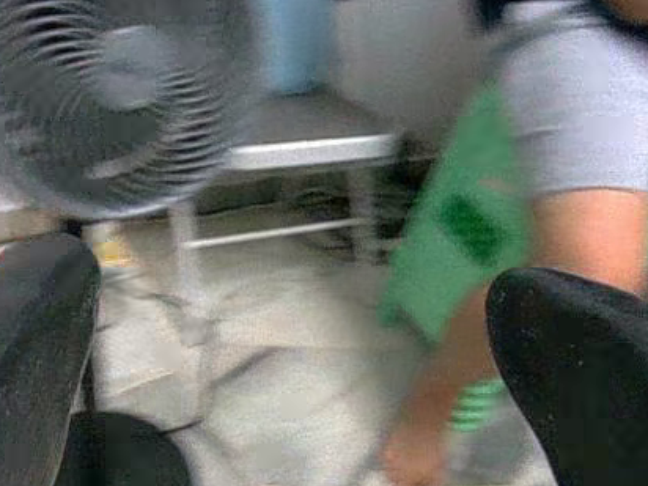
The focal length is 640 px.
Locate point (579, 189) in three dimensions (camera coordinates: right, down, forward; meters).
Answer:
(0.286, -0.060, 0.752)

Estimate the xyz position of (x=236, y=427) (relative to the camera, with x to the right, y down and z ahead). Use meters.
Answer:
(-0.145, 0.305, 1.047)

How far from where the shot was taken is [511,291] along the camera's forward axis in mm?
101

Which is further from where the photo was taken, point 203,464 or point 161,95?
point 203,464

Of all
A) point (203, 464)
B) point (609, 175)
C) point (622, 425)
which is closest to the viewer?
point (622, 425)

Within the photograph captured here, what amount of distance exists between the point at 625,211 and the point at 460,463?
1.702ft

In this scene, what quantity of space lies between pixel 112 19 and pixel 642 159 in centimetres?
61.3

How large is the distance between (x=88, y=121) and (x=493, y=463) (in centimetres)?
87.3

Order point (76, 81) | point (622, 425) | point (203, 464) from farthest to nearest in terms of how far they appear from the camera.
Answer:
point (203, 464) > point (76, 81) > point (622, 425)

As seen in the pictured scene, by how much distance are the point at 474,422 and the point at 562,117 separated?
0.565 metres

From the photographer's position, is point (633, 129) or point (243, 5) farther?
point (633, 129)

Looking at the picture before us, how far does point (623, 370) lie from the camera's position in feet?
0.246

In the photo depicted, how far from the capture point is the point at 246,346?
1.203 metres

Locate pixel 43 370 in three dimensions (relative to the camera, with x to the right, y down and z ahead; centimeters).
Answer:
(-3.3, 1.5, 7.2)

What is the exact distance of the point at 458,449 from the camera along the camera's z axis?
1089 mm

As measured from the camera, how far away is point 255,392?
43.91 inches

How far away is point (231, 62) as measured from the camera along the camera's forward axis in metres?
0.553

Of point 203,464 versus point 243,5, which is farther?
point 203,464

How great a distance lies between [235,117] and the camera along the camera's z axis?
57.6 cm

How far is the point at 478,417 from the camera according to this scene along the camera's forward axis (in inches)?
44.09

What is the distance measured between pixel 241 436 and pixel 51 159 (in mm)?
667

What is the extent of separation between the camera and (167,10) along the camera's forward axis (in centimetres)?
50.4
